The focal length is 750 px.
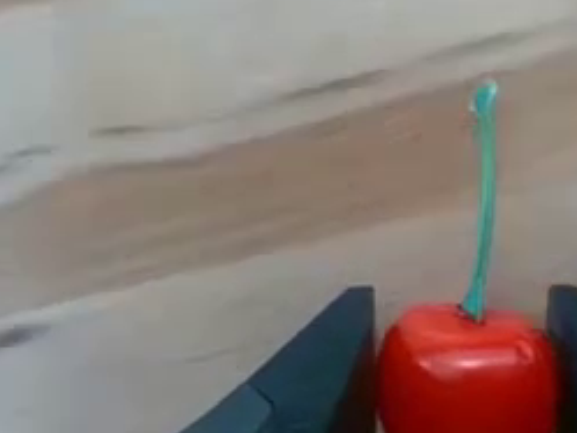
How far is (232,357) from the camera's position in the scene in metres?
0.120

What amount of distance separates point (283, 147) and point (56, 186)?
3.5 centimetres

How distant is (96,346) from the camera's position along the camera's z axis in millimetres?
122

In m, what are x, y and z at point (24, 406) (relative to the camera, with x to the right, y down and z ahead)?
(-0.040, 0.029, 0.124)

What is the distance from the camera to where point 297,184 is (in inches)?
4.61

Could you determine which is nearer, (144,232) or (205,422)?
(205,422)

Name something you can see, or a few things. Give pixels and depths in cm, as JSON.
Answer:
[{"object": "green stalk", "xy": [485, 202], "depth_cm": 11.4}, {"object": "small red cherry", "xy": [469, 397], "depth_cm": 9.3}]

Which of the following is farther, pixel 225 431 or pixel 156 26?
pixel 156 26

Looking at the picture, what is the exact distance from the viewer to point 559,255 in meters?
0.114

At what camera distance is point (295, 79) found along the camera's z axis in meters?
0.116

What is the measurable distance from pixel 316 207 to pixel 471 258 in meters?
0.025

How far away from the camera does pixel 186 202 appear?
119 mm

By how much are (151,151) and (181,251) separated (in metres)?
0.016

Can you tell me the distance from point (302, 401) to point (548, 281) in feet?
0.191

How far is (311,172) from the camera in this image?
0.117m

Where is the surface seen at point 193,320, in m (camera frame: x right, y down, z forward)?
(-0.014, 0.016, 0.120)

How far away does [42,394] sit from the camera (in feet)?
0.404

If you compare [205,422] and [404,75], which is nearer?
[205,422]
